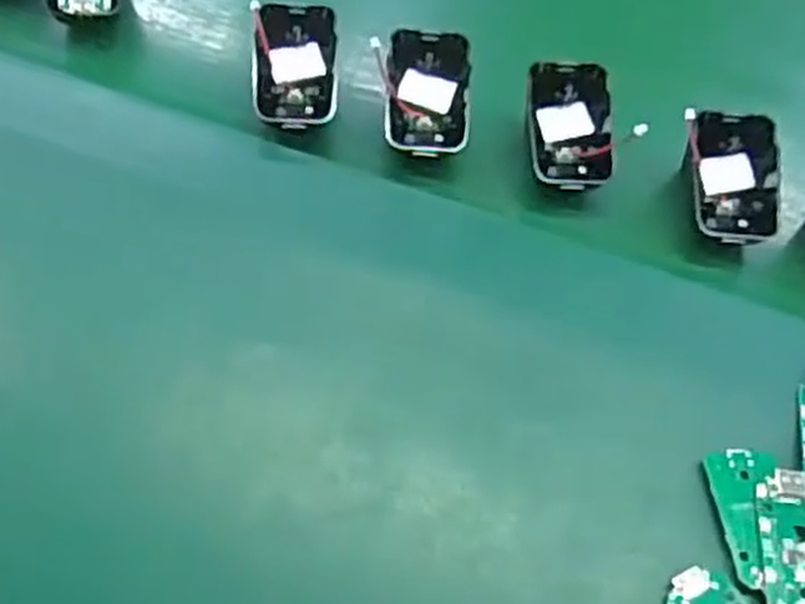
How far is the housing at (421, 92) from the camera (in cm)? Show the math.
Edges: (426, 31), (426, 157)
Actual size ≈ 6.7 cm
Apparent size = 157 - 31 = 126 px
Focal length ≈ 910 px
Distance = focal length · actual size / apparent size = 910 · 6.7 / 126 = 48.4 cm
